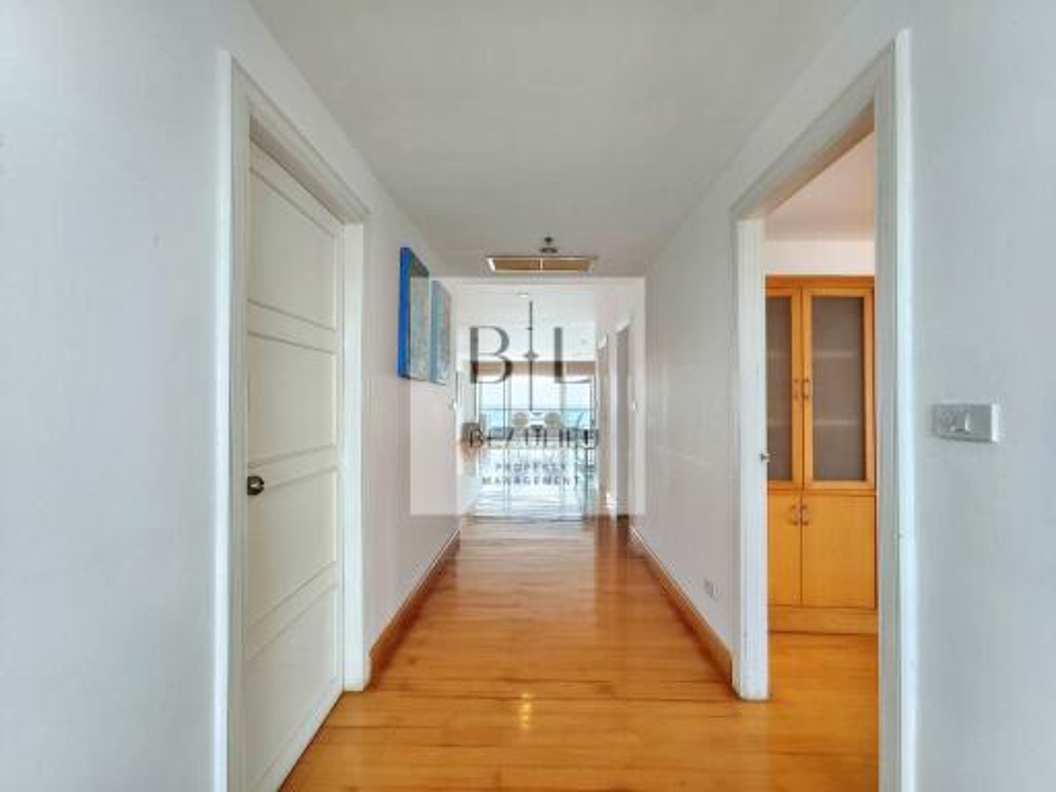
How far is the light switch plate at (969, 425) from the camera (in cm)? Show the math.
Edges: (931, 422), (999, 423)
Actual size ≈ 13.8 cm
Size in the image = √((999 - 931)² + (423 - 422)²) = 68 px
Focal length ≈ 550 px
Distance from the camera = focal length · actual size / size in the image = 550 · 13.8 / 68 = 111.6 cm
